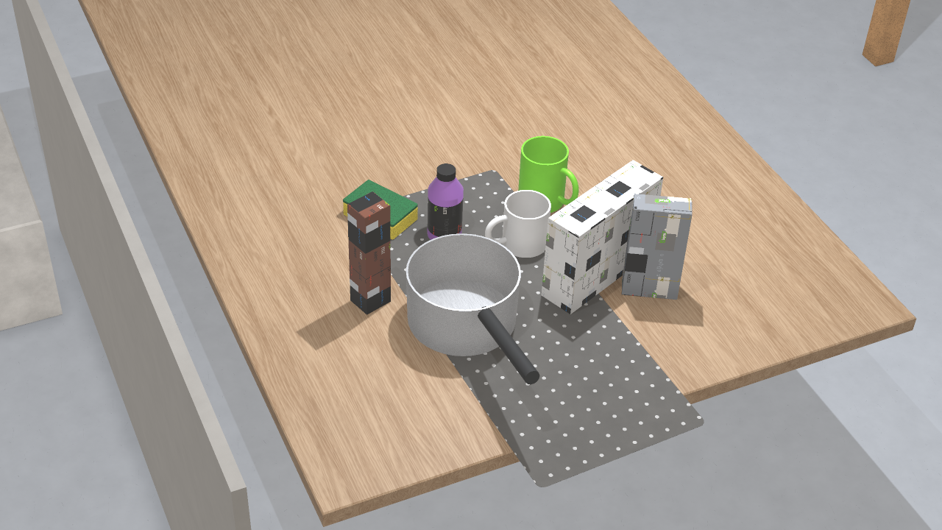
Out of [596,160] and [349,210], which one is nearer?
[349,210]

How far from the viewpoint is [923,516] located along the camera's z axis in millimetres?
2739

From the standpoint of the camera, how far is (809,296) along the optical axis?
2245 millimetres

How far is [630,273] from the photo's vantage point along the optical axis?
2201 mm

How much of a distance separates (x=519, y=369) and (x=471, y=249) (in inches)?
12.14

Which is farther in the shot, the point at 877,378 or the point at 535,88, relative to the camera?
the point at 877,378

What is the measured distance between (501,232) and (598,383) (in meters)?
0.357

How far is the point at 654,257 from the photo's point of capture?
7.134 feet

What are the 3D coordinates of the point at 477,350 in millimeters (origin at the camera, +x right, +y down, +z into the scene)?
(10, 126, 2119)

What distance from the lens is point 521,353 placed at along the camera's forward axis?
1.966 m

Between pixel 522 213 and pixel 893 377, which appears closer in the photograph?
pixel 522 213

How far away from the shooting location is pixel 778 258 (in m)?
2.310

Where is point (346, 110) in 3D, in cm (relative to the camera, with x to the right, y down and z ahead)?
(-22.3, -27.6, 256.8)

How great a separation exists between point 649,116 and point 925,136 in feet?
4.431

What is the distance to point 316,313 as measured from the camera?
2.181 meters

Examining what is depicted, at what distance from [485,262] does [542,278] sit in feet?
0.348

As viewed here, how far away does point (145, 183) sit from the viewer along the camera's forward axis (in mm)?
3404
